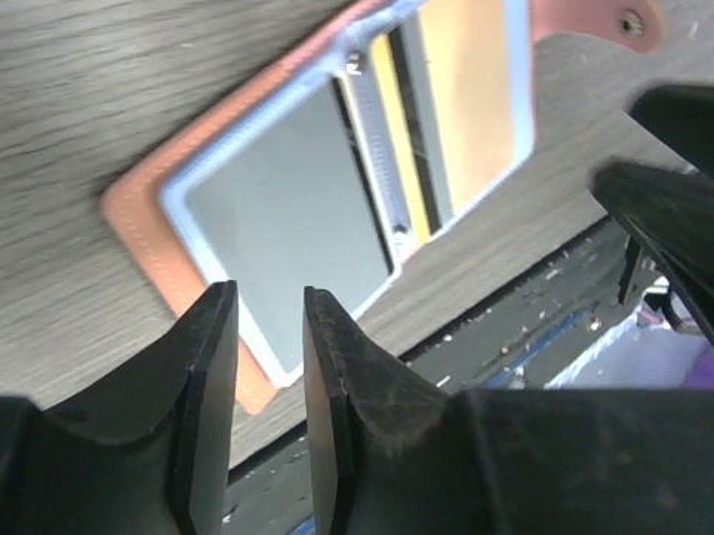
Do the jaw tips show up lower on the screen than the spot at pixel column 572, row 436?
No.
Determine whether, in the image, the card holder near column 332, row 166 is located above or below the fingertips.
In the image, the card holder near column 332, row 166 is above the fingertips.
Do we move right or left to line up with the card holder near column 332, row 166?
From what I can see, right.
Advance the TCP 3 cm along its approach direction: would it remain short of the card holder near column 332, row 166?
yes
